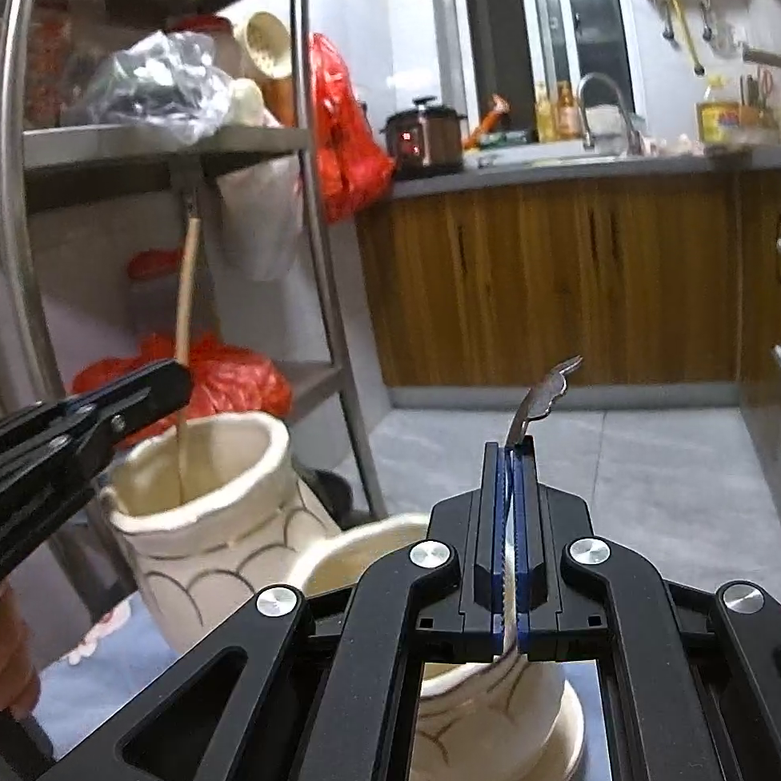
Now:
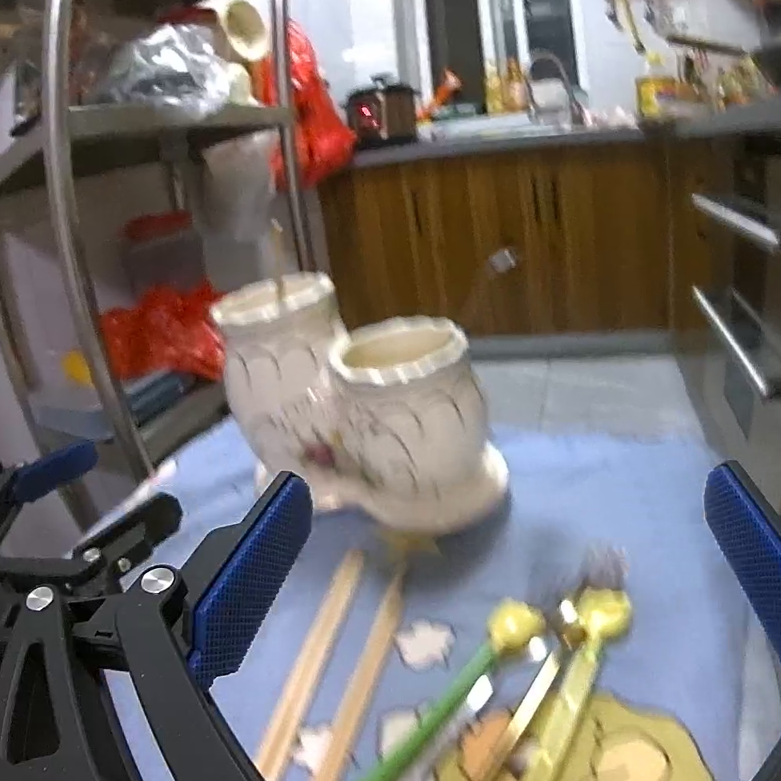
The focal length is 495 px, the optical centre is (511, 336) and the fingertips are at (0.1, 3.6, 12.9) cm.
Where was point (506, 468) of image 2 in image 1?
[581, 714]
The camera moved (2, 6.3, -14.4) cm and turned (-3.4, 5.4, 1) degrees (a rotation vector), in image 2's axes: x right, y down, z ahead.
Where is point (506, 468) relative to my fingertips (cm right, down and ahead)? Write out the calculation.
Same point in image 1: (581, 714)
Lens distortion: too large to triangulate
Depth by eye ≈ 31.6 cm
Right of the camera ≈ -0.3 cm
Down from the camera ≈ 8.6 cm
From the fingertips = (right, down, depth) - fingertips = (-0.3, 8.6, 31.6) - (0.1, 3.6, 12.9) = (-0.4, 5.0, 18.7) cm
Between the fingers? no
